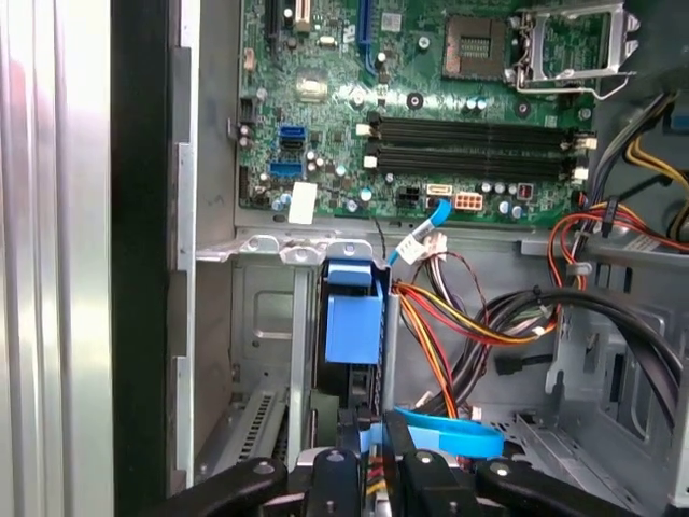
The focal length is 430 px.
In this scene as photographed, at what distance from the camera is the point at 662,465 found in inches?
8.52

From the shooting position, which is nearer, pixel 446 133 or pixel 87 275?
pixel 446 133

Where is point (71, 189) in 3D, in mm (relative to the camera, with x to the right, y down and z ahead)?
(-204, -56, 315)

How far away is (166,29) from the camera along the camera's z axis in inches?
5.39

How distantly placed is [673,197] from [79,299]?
452 millimetres

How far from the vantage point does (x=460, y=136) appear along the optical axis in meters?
0.288

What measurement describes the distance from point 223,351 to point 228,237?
78mm

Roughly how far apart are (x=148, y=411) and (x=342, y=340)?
0.075 metres

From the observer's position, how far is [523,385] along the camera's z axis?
12.95 inches

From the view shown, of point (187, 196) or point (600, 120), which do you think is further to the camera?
point (600, 120)

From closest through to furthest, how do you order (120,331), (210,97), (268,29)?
(120,331)
(210,97)
(268,29)

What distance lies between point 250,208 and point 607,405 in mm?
305

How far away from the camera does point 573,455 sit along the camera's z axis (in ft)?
0.930

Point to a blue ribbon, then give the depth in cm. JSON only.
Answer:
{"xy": [446, 435], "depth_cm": 16.5}

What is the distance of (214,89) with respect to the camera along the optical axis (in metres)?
0.247

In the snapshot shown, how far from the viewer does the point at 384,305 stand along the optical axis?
176mm

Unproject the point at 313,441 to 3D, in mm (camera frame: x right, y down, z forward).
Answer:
(-13, 72, 174)

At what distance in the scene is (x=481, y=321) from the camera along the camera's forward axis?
0.276m

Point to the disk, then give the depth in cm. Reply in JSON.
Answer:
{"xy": [352, 330], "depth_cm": 16.4}
